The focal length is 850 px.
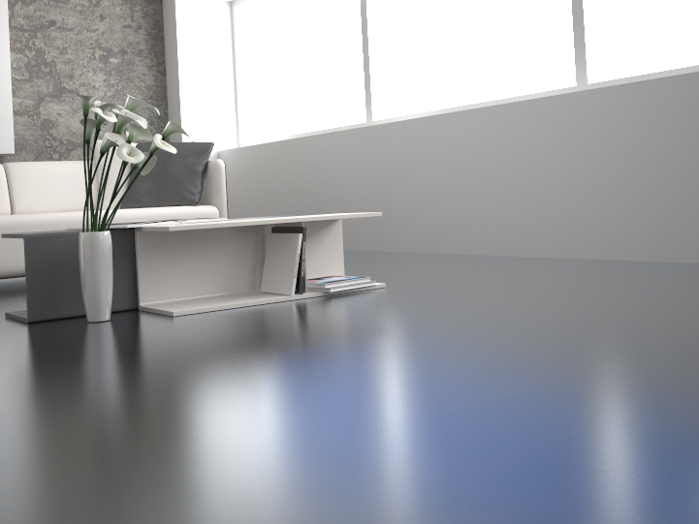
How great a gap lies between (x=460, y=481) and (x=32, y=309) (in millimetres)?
2250

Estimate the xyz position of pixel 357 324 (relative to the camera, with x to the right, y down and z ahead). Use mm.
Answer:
(23, 187, 2597)

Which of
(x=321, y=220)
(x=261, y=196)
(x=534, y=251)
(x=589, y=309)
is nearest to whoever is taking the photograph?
(x=589, y=309)

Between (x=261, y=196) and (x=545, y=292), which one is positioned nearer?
(x=545, y=292)

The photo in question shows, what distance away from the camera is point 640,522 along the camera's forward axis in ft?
3.29

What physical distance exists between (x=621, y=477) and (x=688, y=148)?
3.10 metres

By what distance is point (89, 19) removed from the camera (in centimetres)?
730

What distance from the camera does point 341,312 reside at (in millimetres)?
2893

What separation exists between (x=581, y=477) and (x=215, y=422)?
66cm

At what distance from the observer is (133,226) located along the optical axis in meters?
3.14

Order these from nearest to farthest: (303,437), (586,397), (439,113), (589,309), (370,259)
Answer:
(303,437) → (586,397) → (589,309) → (370,259) → (439,113)

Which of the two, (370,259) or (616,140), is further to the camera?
(370,259)

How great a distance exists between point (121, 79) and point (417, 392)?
6.47 m

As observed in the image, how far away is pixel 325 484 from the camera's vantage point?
1184mm

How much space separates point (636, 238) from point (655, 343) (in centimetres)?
225

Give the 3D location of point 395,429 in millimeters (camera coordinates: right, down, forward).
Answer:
(75, 274, 1436)

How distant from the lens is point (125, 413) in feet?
5.39

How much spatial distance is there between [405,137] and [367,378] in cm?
387

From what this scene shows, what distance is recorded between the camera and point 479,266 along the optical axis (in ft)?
14.2

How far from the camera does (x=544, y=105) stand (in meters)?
4.57

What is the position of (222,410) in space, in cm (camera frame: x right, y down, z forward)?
(-24, 28, 163)

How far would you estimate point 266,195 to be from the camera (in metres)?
7.11
